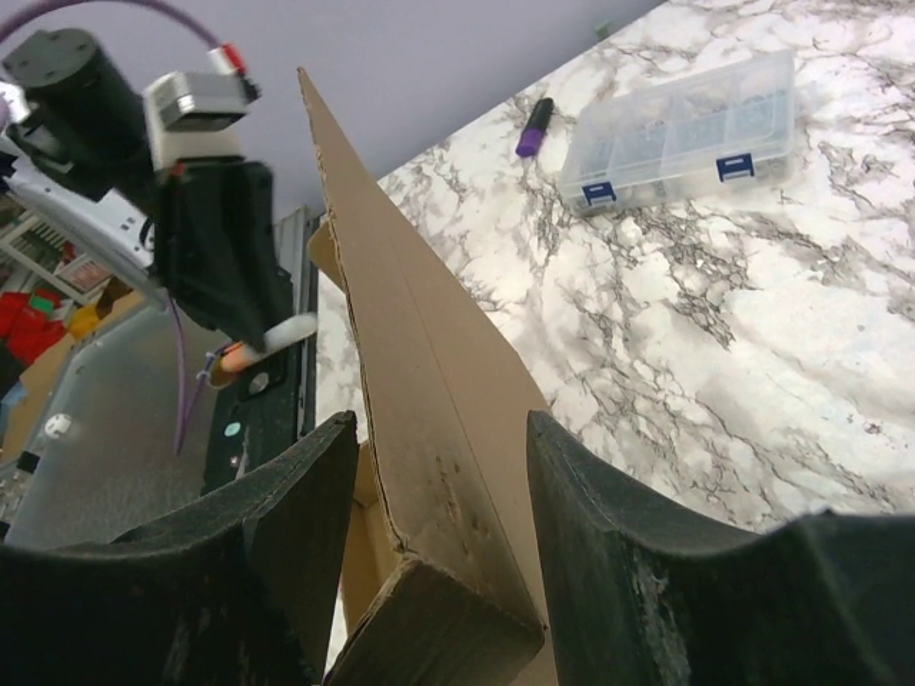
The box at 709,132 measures eight inches across.
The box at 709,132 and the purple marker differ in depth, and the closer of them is the box.
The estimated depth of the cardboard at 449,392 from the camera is seven inches.
